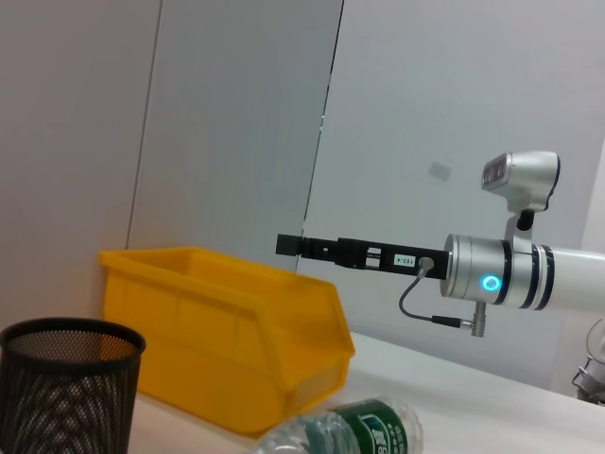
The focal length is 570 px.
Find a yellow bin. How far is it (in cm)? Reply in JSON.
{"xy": [250, 344], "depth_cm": 46.5}
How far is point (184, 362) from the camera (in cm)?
50.2
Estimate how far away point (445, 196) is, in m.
0.838
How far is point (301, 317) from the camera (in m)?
0.586
